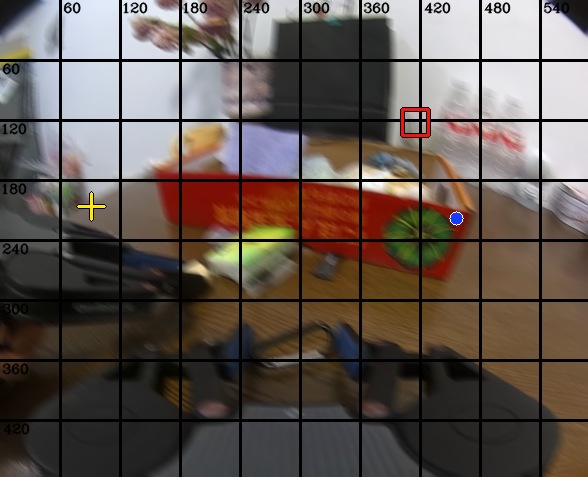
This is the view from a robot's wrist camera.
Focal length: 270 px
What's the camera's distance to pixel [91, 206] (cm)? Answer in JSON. {"answer_cm": 40.8}
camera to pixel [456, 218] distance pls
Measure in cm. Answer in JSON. {"answer_cm": 18.9}
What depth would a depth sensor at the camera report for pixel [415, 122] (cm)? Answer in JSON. {"answer_cm": 51.5}
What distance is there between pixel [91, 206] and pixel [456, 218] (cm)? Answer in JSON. {"answer_cm": 56.7}
